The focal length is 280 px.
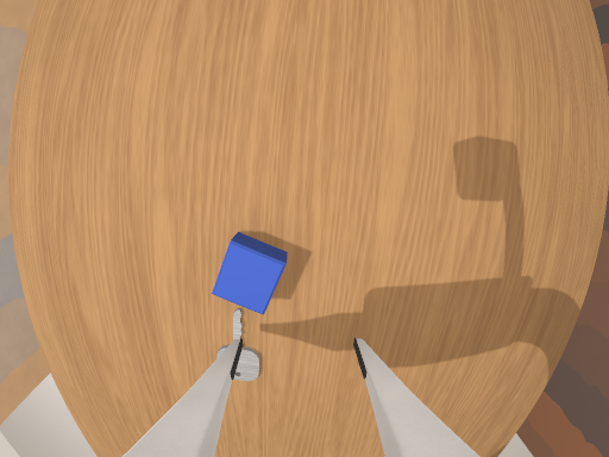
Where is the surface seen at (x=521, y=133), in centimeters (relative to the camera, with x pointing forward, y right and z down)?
(14.2, 14.6, -6.4)

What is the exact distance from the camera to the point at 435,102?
0.452ft

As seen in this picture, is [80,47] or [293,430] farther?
[293,430]

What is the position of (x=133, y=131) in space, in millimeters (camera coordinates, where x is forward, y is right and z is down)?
(135, -99, -56)

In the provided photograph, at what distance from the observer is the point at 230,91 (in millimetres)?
133

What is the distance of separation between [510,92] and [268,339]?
228 mm

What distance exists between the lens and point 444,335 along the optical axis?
16.9 centimetres

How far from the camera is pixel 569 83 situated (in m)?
0.13

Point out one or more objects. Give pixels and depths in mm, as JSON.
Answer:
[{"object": "key", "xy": [248, 355], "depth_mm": 163}, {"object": "block", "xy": [250, 273], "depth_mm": 132}]

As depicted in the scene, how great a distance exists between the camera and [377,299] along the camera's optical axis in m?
0.16

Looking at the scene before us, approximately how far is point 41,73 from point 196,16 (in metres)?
0.13

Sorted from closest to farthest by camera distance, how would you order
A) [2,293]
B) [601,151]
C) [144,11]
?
[144,11], [601,151], [2,293]

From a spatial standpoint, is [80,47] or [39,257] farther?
[39,257]

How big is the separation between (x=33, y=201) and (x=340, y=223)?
0.22m

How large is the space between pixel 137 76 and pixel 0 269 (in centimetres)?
51.7

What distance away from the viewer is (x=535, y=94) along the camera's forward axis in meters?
0.14

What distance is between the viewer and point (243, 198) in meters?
0.15

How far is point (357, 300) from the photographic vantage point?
16.0 cm
